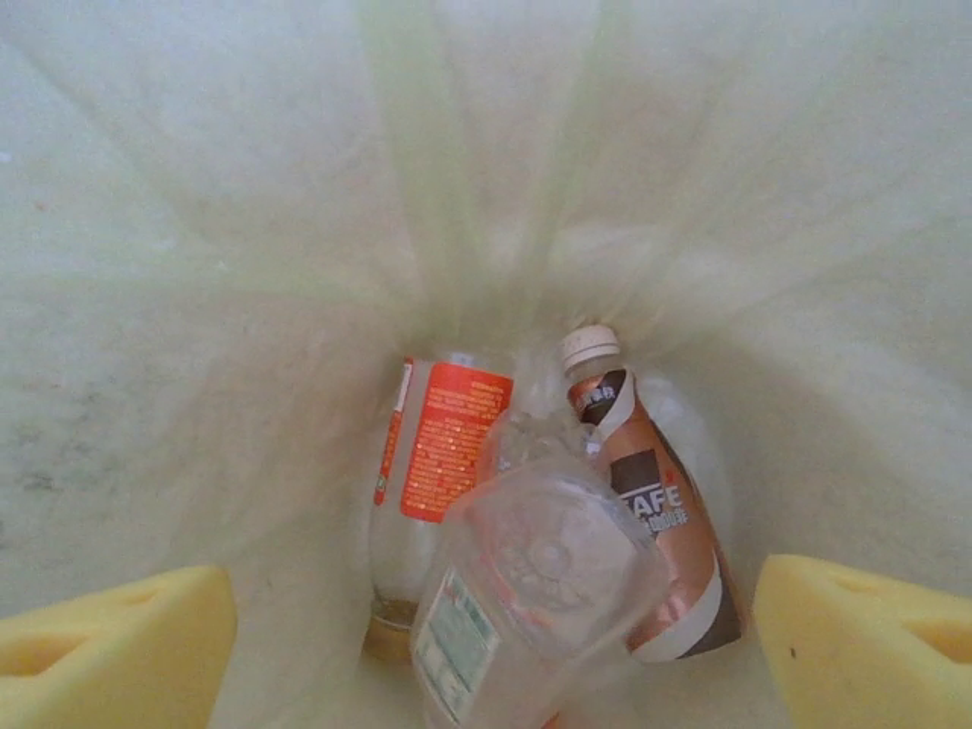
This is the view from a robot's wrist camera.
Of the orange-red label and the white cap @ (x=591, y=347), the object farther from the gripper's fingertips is the white cap.
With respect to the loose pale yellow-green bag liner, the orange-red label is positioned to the right in the frame.
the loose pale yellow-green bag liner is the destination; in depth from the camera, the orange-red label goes closer
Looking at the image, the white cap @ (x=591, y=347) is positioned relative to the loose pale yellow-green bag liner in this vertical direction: down.
